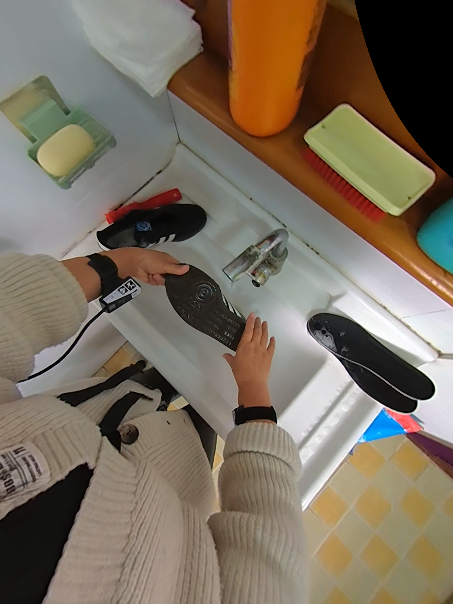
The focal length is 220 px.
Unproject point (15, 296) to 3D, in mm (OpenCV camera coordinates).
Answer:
(-267, -7, 281)

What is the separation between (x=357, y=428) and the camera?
50.2 centimetres

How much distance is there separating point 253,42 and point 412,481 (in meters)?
1.914

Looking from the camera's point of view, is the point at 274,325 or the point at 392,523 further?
the point at 392,523

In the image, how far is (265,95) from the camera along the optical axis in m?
0.242

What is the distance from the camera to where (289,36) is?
194 mm

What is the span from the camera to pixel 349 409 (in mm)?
532

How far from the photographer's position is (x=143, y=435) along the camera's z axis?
0.329 metres

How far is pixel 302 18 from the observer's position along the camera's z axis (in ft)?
0.600

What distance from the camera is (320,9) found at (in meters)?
0.180

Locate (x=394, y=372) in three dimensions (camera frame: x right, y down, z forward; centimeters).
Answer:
(38.9, 16.4, 51.4)

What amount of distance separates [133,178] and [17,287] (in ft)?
1.433

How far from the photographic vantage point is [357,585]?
1117 millimetres

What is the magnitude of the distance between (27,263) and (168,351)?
38.2 centimetres

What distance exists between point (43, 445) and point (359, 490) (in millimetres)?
1633

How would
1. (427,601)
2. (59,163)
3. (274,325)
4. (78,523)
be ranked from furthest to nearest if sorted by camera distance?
(427,601) → (274,325) → (59,163) → (78,523)

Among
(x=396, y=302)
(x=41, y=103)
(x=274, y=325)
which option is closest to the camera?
(x=41, y=103)

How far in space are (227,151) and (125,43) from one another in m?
0.381

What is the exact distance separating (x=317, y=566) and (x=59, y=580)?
5.226ft

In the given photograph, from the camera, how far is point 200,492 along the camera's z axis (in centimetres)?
37.6

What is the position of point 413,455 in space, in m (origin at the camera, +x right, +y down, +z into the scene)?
(1.085, 0.890, 1.291)

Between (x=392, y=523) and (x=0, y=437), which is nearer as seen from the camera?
(x=0, y=437)

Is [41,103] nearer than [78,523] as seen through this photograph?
No
